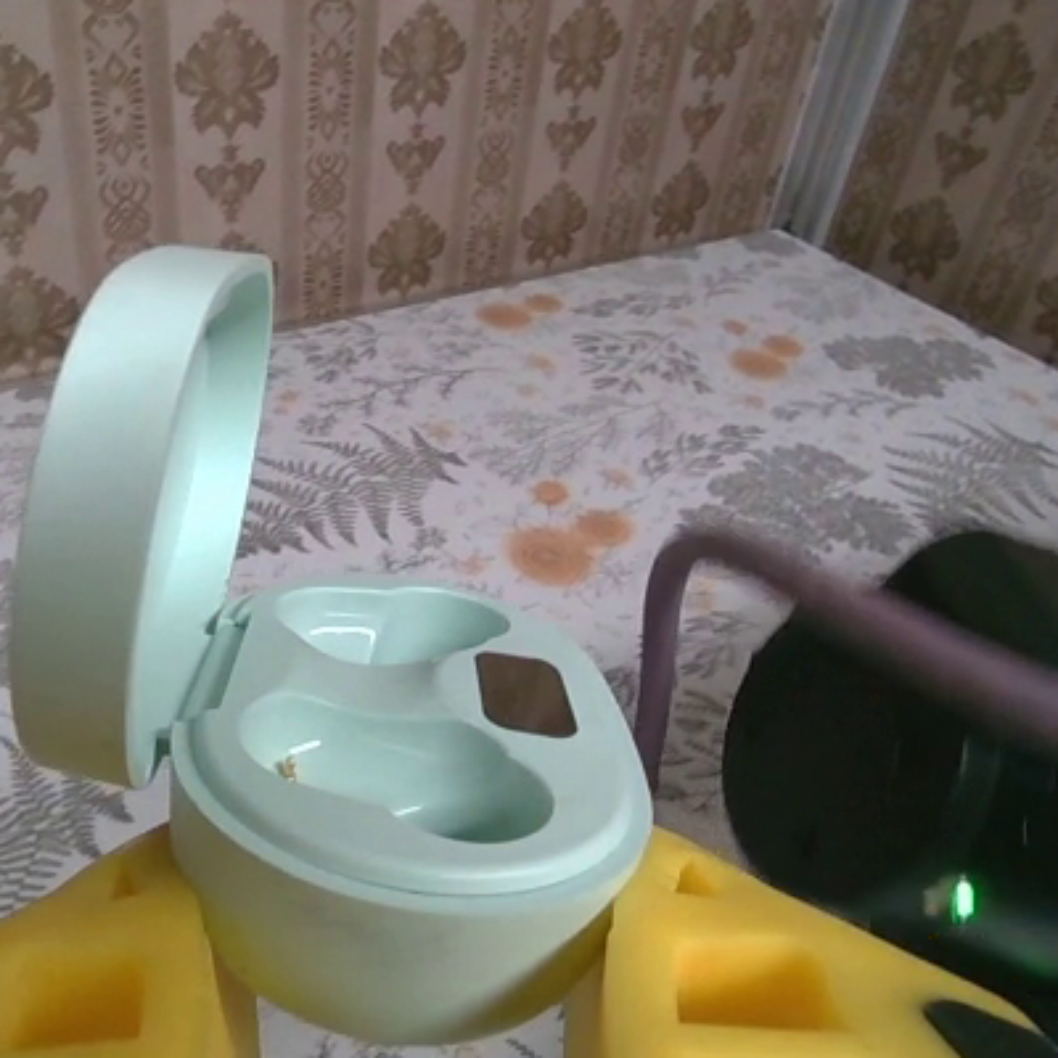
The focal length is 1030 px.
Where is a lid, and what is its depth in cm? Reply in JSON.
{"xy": [128, 517], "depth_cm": 6.4}
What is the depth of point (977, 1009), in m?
0.061
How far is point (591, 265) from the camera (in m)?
0.884
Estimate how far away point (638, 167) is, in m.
0.849
